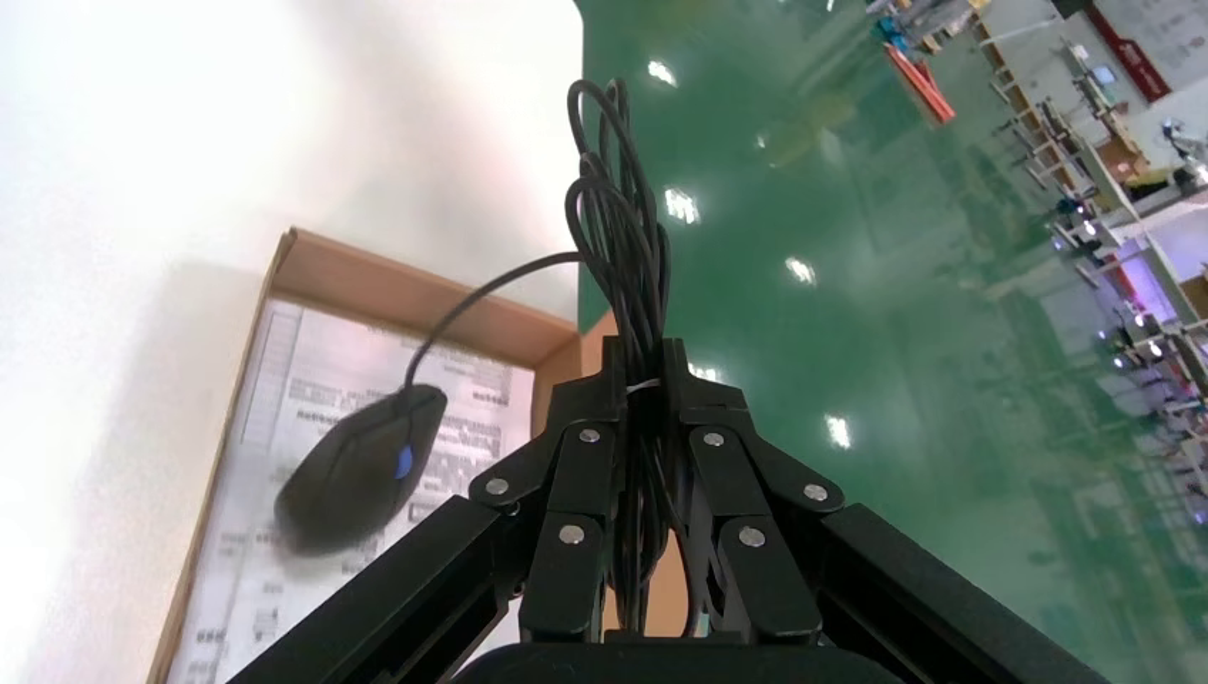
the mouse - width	50 millimeters
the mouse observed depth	288 millimeters
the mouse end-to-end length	102 millimeters
